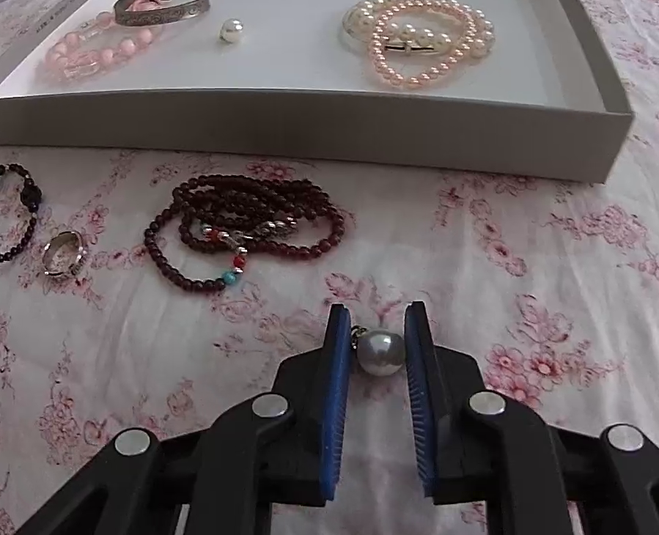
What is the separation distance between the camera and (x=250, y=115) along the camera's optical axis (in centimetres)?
15.1

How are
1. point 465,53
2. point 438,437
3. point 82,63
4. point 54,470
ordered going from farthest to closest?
point 82,63, point 465,53, point 54,470, point 438,437

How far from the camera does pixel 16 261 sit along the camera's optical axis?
159mm

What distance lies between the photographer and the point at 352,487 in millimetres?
108

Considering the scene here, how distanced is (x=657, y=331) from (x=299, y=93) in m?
0.141

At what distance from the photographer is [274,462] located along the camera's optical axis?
0.231 feet

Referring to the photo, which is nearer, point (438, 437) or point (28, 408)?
point (438, 437)

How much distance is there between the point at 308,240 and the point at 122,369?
0.075m

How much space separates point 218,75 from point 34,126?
0.324 feet

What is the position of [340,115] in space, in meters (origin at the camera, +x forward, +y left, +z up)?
(0.144, -0.003, 0.050)

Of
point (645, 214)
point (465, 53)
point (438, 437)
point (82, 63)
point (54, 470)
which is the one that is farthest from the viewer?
point (82, 63)

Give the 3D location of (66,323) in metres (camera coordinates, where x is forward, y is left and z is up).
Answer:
(0.141, 0.094, -0.023)

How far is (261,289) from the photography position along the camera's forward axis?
5.60 inches

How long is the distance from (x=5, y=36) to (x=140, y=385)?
0.393 m

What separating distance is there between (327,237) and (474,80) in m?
0.105

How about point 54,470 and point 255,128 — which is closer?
point 54,470

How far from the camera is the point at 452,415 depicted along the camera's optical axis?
3.02 inches

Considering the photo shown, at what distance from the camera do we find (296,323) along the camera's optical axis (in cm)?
13.5

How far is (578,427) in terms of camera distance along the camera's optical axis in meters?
0.107

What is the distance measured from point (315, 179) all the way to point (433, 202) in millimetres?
44

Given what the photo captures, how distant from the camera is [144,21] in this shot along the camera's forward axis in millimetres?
224

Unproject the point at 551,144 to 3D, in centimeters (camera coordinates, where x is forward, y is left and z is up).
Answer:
(13.6, -7.5, 4.0)
